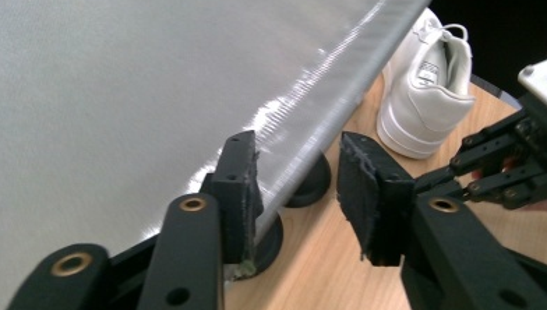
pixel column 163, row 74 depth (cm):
14.5
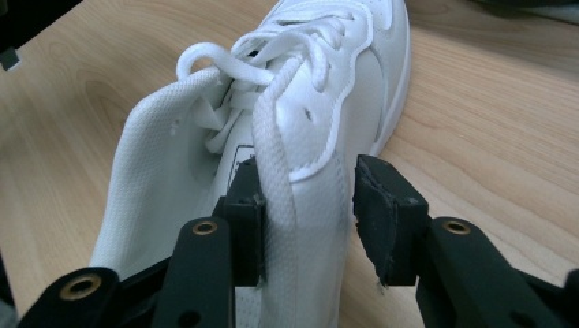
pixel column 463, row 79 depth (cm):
18.3
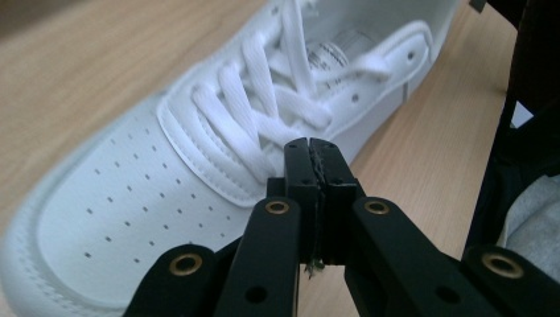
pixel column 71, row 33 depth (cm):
17.9
